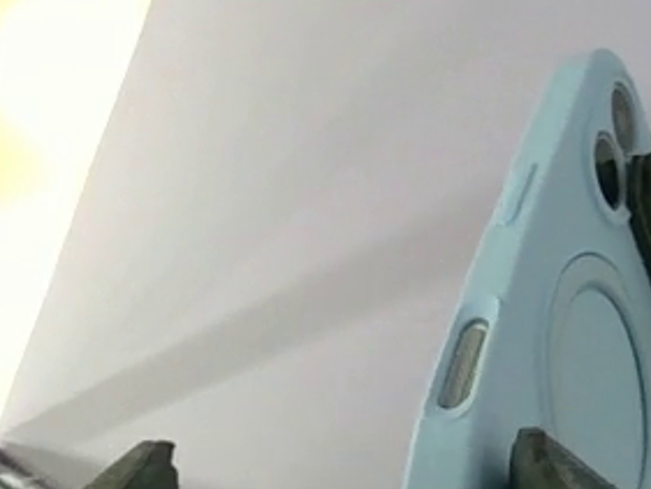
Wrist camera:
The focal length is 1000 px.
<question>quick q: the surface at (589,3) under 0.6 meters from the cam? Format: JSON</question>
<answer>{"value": false}</answer>
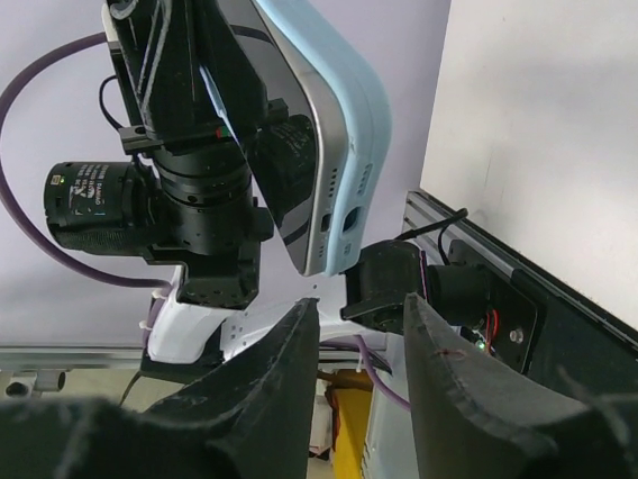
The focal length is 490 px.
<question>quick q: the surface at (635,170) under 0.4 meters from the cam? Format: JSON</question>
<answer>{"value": true}</answer>
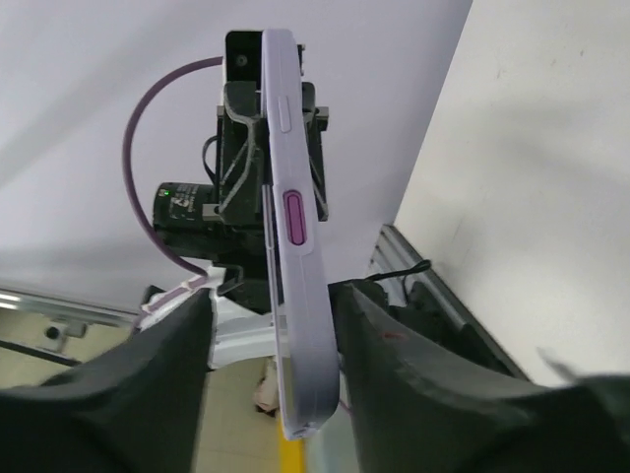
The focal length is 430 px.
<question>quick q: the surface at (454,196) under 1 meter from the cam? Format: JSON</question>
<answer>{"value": true}</answer>
